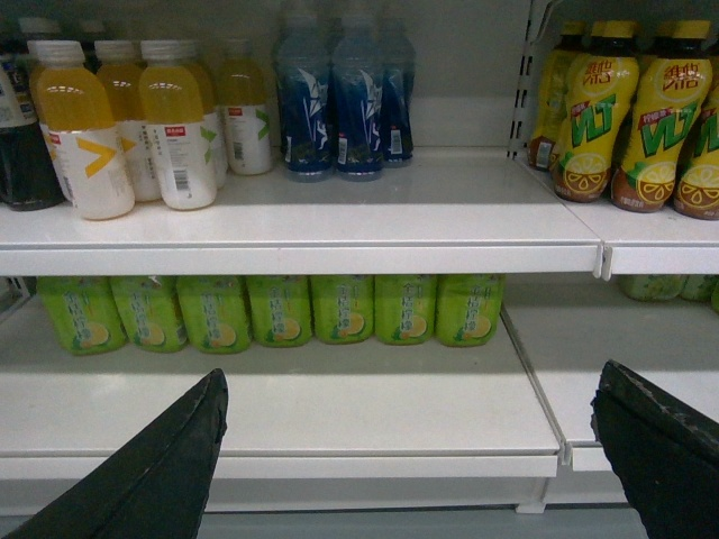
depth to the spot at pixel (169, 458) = 7.4 cm.
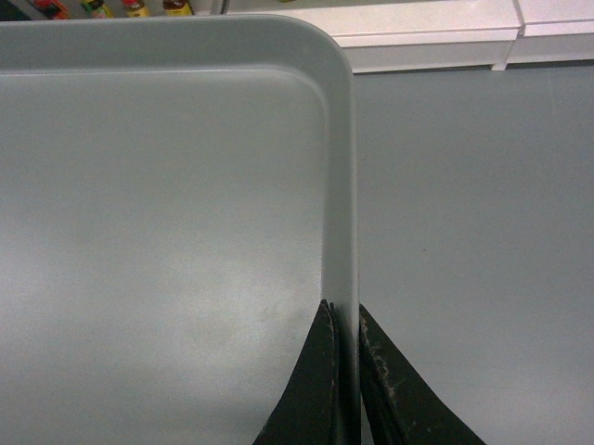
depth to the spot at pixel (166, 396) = 9.8 cm.
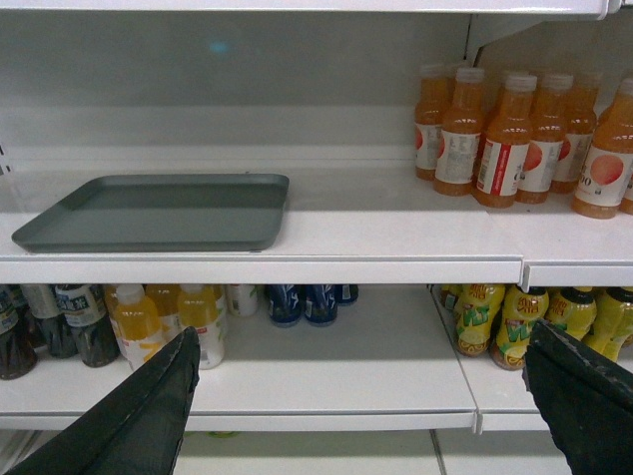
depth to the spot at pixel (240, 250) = 50.8 cm.
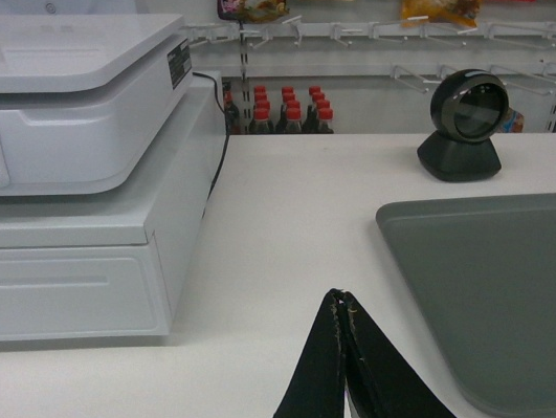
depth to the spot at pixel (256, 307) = 35.0 cm.
